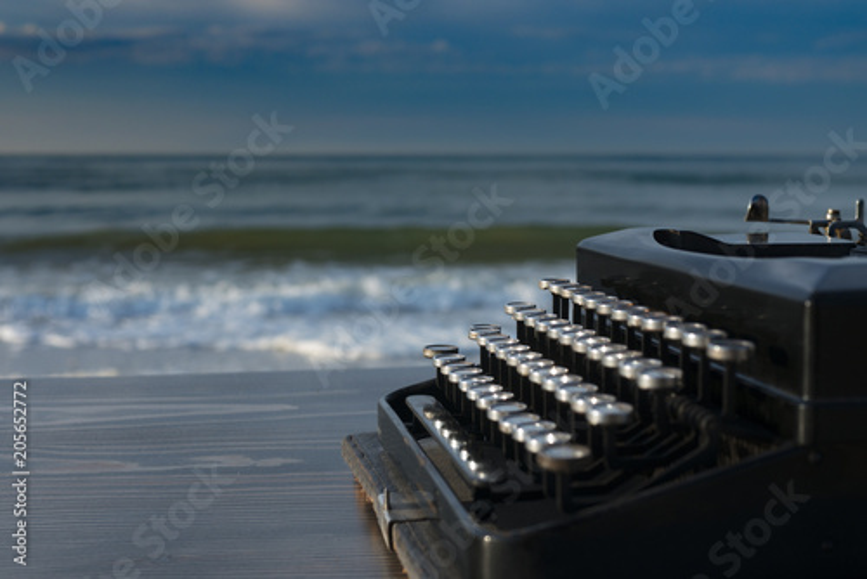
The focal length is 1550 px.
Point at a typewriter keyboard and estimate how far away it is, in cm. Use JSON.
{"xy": [583, 404], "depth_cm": 66.4}
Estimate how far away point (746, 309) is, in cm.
67.6
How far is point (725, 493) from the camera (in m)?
0.628
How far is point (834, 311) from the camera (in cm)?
62.6
